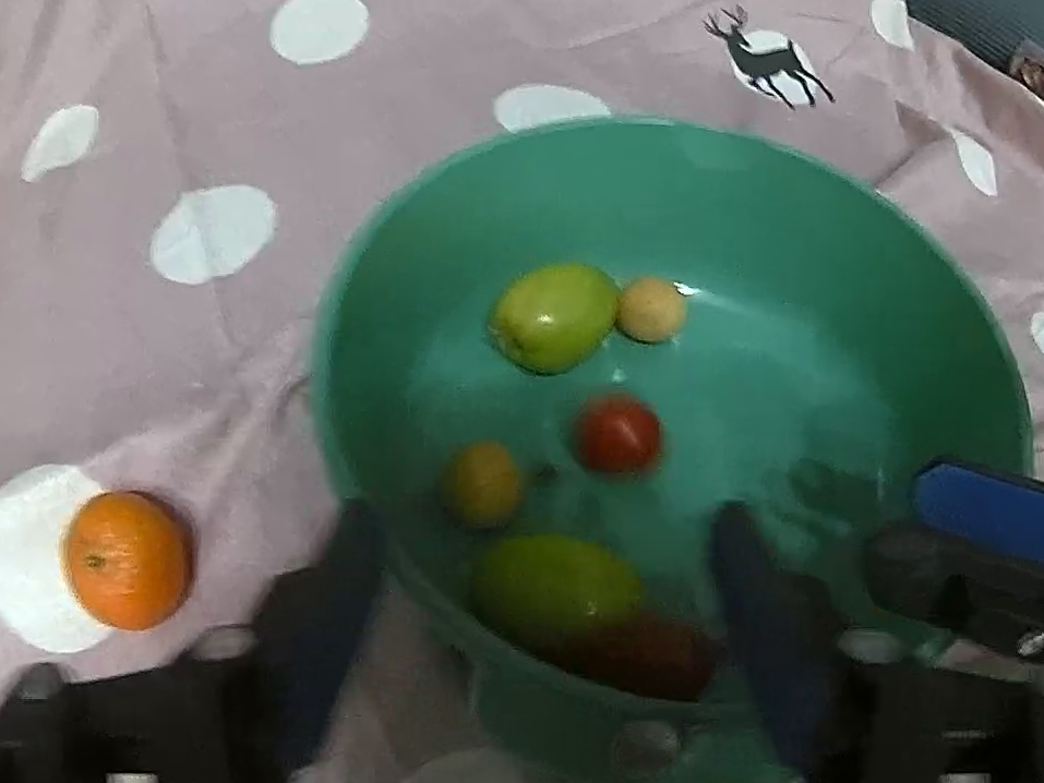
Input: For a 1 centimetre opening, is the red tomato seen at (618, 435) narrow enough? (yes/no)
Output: no
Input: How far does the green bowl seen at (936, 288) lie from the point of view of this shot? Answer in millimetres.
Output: 207 millimetres
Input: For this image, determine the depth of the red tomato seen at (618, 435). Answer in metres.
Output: 0.218 metres
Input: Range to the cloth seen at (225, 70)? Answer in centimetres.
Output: 38.1 centimetres
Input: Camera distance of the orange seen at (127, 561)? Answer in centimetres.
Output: 16.2 centimetres
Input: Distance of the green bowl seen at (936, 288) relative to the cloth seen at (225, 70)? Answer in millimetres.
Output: 427 millimetres
